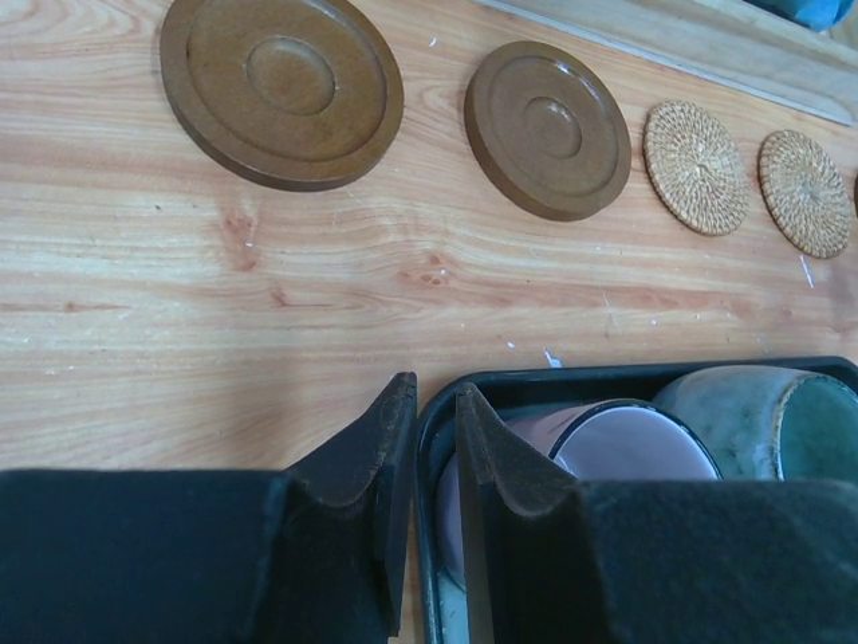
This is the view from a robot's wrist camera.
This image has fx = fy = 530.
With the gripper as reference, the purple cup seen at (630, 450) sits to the right.
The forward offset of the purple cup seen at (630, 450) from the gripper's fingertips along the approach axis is 0.016 meters.
